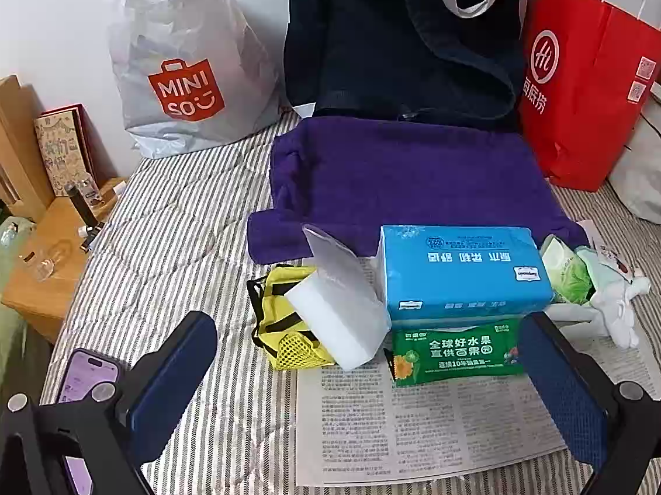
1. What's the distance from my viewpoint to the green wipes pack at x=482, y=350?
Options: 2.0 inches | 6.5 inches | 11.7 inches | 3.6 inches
11.7 inches
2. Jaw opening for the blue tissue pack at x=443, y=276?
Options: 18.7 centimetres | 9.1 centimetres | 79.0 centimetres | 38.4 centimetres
9.1 centimetres
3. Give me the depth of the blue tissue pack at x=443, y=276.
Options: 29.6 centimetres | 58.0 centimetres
29.6 centimetres
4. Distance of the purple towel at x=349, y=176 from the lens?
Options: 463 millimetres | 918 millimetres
463 millimetres
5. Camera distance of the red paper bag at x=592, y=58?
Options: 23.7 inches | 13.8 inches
13.8 inches
